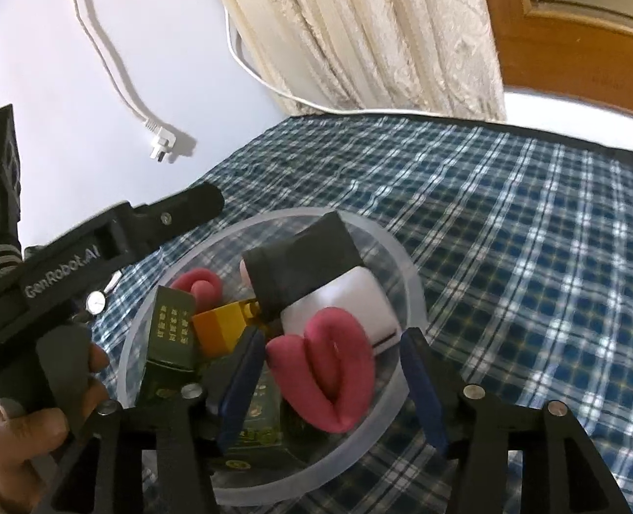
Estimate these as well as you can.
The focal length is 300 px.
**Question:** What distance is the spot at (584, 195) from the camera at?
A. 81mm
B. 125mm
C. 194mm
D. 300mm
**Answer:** C. 194mm

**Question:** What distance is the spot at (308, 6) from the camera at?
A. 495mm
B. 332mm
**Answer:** B. 332mm

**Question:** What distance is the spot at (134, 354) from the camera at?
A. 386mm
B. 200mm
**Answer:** B. 200mm

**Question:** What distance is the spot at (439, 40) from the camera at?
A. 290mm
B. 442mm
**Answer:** A. 290mm

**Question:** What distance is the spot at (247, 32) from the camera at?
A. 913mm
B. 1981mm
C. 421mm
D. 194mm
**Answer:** C. 421mm

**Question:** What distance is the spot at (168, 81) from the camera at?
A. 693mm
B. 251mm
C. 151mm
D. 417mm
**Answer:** D. 417mm

